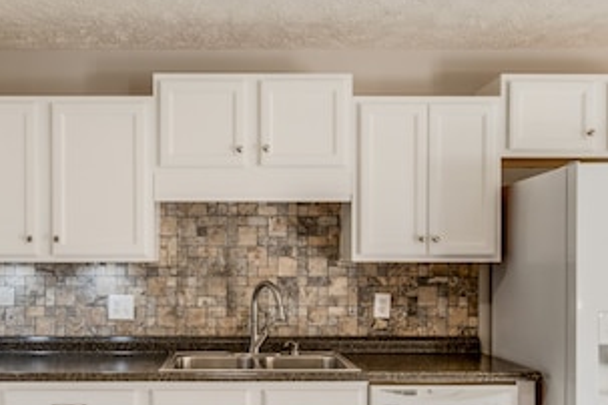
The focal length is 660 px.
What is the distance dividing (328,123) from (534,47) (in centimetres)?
118

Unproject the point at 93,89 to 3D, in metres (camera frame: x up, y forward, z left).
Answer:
(0.56, 3.29, 1.06)

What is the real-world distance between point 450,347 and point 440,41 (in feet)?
4.88

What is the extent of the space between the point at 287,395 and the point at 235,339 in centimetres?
65

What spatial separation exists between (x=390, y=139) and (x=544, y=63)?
1003 mm

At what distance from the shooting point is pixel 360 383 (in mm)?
2647

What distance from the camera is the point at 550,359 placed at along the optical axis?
8.85 feet

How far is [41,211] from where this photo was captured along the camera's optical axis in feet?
9.48

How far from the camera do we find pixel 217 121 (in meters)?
3.00

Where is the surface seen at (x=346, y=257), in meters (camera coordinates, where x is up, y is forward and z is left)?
(-0.27, 3.22, -0.20)

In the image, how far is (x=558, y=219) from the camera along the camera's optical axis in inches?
107

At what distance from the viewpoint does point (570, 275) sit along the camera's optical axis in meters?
2.60

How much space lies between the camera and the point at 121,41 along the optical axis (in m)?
3.20

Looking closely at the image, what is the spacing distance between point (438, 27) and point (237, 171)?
112cm

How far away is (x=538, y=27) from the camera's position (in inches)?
128

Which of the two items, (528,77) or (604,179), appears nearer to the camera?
(604,179)

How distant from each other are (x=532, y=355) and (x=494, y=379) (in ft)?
0.83

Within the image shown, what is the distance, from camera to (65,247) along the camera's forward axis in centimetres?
287

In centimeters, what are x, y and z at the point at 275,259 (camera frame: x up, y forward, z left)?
(-29, 328, 15)

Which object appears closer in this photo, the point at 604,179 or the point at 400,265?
the point at 604,179
